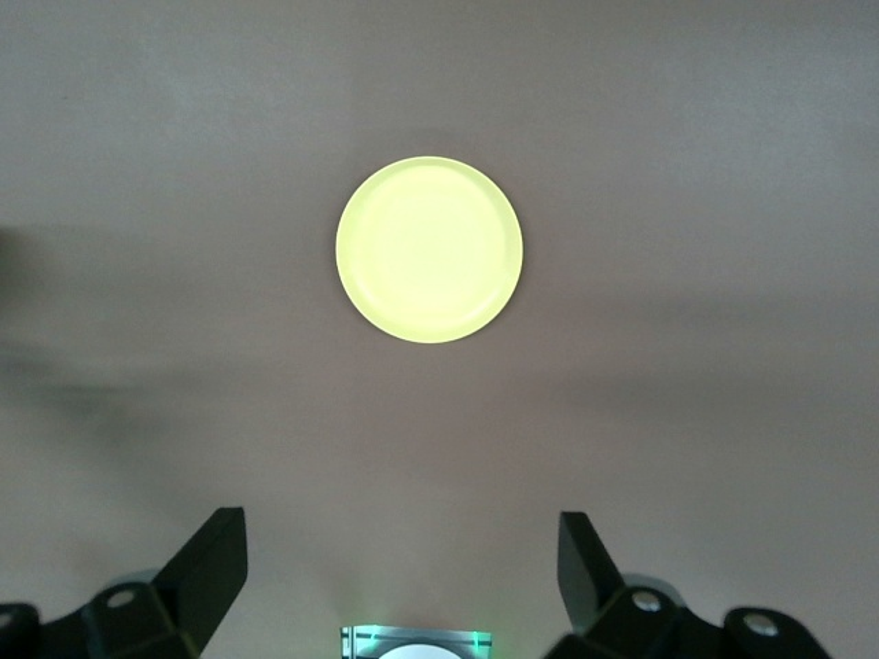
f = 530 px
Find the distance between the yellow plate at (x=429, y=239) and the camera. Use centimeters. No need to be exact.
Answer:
53 centimeters
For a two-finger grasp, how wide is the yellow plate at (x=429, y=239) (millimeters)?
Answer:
183 millimeters
